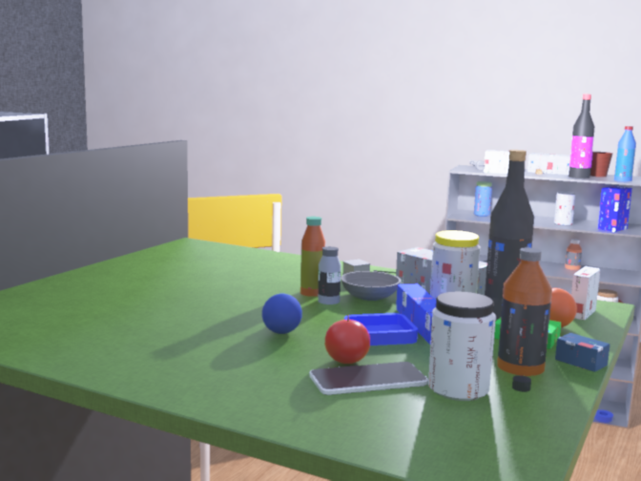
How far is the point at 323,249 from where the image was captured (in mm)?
1419

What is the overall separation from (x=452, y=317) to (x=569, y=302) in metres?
0.388

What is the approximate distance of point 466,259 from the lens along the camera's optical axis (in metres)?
1.354

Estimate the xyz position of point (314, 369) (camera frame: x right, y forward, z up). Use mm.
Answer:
(-9, 1092, -186)

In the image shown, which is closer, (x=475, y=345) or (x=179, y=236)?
(x=475, y=345)

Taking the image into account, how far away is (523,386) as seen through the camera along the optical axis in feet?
3.457

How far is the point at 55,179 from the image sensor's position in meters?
1.548

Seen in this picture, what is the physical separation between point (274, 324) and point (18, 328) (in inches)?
16.68

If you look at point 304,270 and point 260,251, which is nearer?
point 304,270

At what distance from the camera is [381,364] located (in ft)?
3.676

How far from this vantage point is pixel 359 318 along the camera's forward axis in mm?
1299

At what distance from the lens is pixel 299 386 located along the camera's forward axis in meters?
1.051

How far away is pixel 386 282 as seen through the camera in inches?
59.63

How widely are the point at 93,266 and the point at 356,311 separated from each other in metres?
0.620

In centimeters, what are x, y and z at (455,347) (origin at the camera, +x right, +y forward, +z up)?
(17.8, 100.2, -14.1)

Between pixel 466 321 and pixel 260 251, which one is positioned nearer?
pixel 466 321

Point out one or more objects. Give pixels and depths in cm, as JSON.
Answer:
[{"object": "bowl", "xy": [370, 281], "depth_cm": 152.7}, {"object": "bottle", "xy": [525, 317], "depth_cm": 109.5}, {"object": "tray", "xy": [387, 324], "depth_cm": 131.2}]

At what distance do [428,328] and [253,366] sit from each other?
301 millimetres
